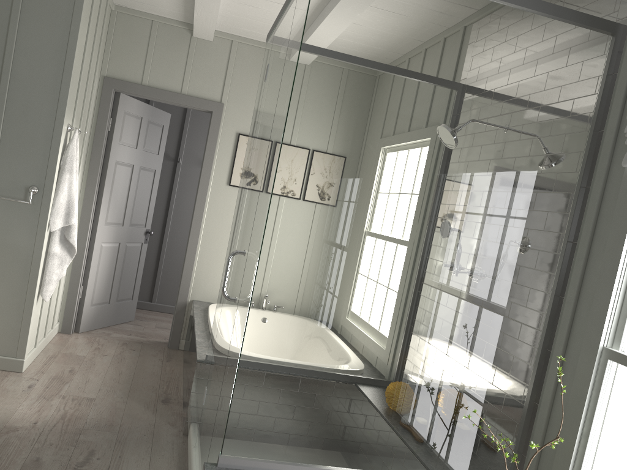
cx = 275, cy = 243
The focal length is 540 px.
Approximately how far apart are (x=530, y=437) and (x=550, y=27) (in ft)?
5.17

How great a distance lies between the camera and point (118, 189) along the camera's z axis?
189 inches

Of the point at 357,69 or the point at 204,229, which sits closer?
the point at 357,69

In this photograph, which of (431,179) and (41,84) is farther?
(41,84)

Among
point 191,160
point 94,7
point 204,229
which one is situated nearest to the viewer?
point 94,7

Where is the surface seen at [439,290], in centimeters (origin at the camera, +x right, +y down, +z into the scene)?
(62, 18, 206)

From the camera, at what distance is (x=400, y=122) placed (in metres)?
1.96

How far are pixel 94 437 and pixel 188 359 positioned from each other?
3.39 feet

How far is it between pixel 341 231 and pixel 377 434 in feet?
2.62

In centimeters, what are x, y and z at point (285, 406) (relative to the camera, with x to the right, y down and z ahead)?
(4, 60, 200)

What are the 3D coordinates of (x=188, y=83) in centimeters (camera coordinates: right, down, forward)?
(-74, -136, 459)

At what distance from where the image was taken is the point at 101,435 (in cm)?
299

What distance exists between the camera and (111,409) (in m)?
3.34

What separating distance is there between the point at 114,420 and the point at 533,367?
2.30m

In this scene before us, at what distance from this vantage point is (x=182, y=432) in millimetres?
3211

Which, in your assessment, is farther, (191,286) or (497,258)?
(191,286)

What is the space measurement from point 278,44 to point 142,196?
3.01 meters

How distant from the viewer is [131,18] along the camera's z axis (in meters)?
4.47

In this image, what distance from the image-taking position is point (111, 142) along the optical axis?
15.0 feet

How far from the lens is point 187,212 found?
19.7 feet

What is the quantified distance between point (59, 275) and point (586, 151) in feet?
10.7

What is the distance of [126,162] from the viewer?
4.82 meters

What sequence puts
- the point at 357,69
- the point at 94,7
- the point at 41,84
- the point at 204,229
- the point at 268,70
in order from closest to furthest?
the point at 357,69, the point at 268,70, the point at 41,84, the point at 94,7, the point at 204,229
